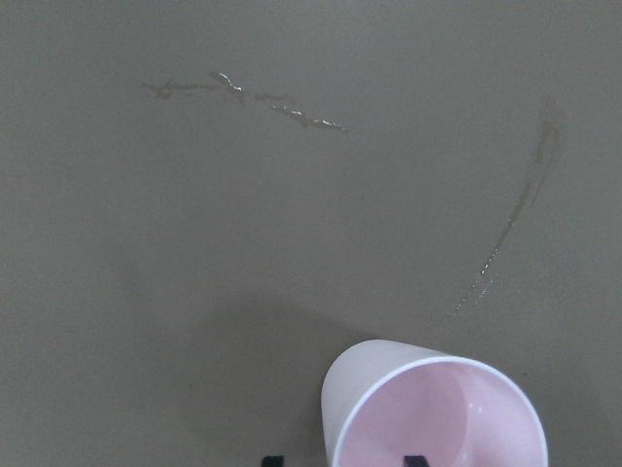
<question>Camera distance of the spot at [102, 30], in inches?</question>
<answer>8.7 in.</answer>
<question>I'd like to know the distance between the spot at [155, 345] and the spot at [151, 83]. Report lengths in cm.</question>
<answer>13.0 cm.</answer>
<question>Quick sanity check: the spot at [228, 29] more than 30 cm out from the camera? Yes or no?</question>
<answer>No.</answer>
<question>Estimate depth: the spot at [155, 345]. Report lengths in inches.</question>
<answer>8.7 in.</answer>
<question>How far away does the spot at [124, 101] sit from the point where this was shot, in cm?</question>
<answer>22.2 cm.</answer>
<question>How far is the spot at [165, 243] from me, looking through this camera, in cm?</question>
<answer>22.3 cm.</answer>
